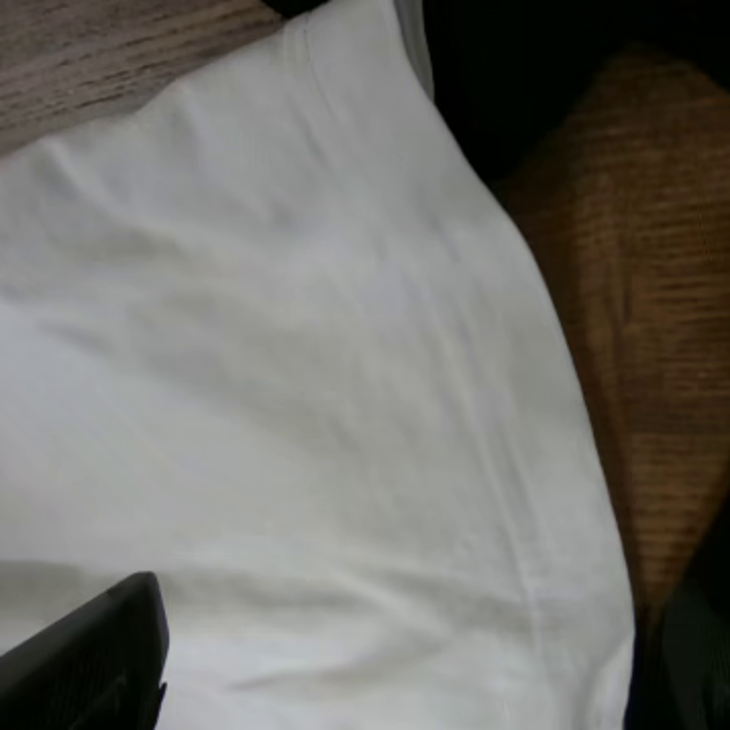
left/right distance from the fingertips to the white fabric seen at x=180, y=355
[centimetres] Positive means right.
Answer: -6.4
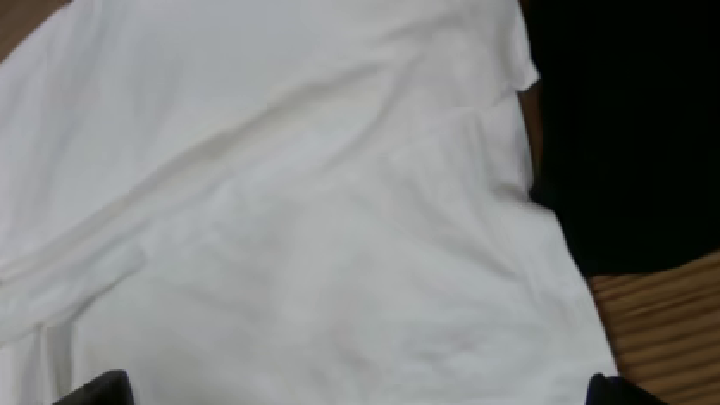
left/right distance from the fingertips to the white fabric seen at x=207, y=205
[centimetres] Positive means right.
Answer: -9.9
